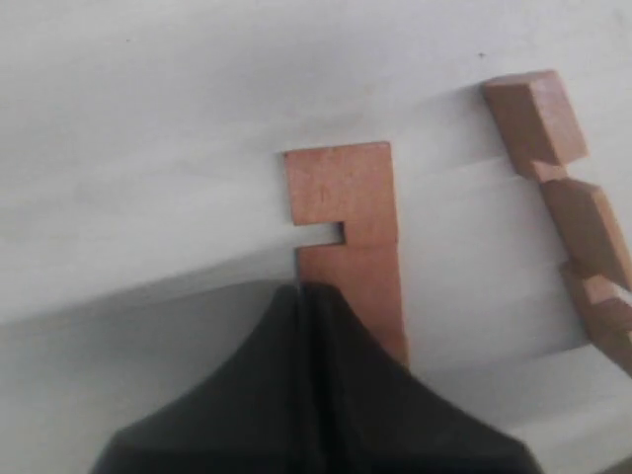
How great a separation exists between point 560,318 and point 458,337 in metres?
0.026

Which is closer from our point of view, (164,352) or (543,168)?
(543,168)

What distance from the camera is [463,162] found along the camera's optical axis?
0.117 m

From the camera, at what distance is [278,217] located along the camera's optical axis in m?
0.120

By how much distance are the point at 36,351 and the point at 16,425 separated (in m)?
0.024

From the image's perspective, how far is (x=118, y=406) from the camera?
132 mm

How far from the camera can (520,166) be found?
0.112 m

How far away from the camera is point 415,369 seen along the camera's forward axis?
0.422 ft

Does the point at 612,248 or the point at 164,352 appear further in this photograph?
the point at 164,352

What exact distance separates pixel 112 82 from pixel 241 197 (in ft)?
0.129

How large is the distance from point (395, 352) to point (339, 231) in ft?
0.111

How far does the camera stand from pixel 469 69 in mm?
112

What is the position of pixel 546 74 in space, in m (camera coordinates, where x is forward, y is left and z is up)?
(0.091, -0.043, 0.026)

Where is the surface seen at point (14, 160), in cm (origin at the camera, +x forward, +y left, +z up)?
(11.7, 7.1, 1.3)

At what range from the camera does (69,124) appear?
11.5cm

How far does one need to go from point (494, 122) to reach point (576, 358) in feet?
0.217

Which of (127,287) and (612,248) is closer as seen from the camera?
(612,248)

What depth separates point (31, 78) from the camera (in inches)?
4.45

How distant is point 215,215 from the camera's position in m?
0.120

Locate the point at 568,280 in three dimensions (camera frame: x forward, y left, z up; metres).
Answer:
(0.121, -0.063, -0.016)
